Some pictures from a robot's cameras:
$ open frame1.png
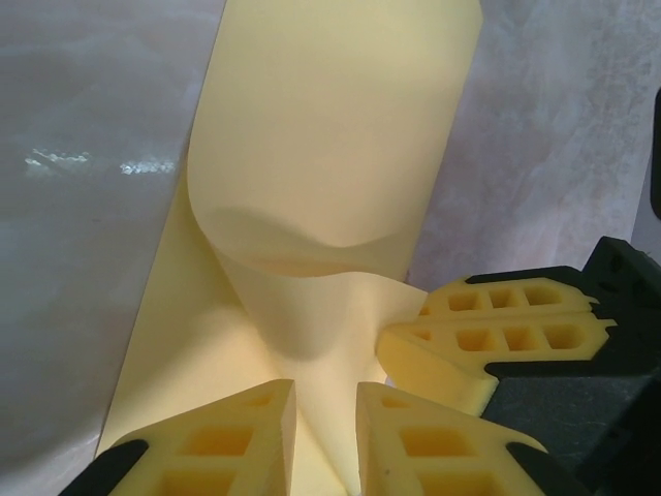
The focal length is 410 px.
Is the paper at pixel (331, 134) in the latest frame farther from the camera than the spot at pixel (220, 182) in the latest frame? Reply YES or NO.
YES.
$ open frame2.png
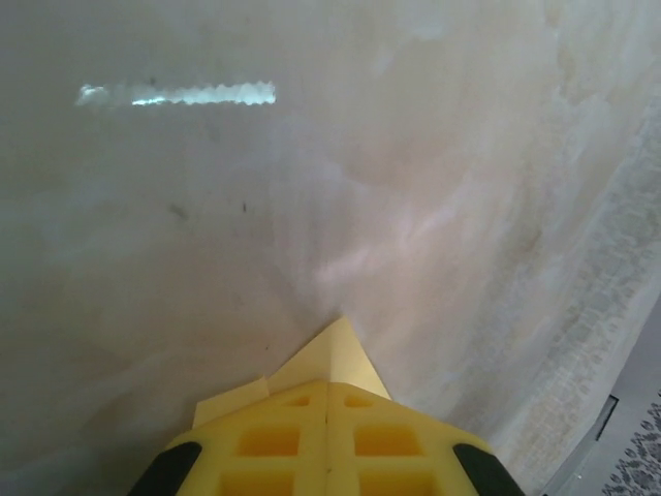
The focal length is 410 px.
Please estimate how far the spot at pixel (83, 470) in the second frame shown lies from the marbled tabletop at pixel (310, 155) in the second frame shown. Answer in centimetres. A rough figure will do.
6cm.
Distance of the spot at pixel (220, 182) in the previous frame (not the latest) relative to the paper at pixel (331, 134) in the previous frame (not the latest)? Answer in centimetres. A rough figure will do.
4cm.
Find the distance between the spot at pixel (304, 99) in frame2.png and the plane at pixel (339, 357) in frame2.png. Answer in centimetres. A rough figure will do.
6cm.
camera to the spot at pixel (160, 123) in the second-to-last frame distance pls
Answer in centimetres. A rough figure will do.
9cm.
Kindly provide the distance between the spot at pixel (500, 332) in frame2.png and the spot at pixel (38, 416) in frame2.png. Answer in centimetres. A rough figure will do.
15cm.
